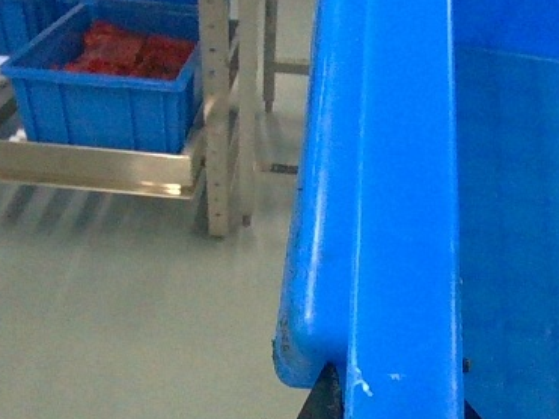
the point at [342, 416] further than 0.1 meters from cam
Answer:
no
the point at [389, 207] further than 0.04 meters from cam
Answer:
yes
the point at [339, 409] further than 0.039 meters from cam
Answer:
yes
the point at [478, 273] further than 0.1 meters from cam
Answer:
yes
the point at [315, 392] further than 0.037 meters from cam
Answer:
yes
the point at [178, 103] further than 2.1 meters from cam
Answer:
no
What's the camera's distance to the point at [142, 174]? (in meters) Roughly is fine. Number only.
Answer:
1.25
